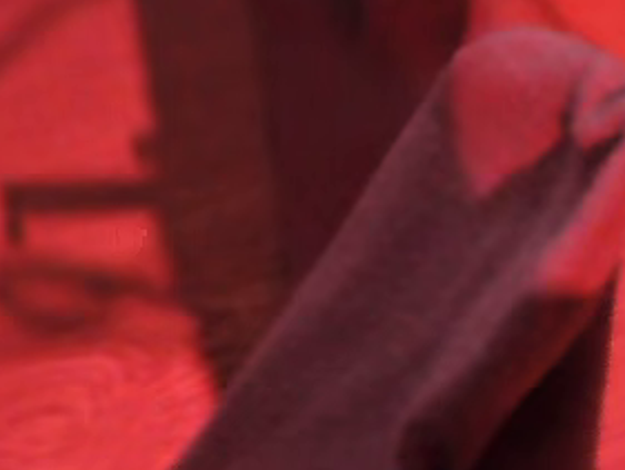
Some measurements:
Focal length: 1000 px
The additional distance from the camera to the point at 56,321, beyond the point at 563,275, is 18.5 cm.
The point at 308,255 has a depth from the camera of 31.9 cm.
Going straight from the point at 56,321 to the point at 316,203 covers 9.0 cm.
From the lens, the point at 139,119 is about 31.8 cm away.
Looking through the camera, the point at 121,108 is about 31.7 cm away.
The point at 356,59 has a depth from the camera of 31.5 cm.
The camera sees the point at 316,203 at a depth of 31.8 cm.
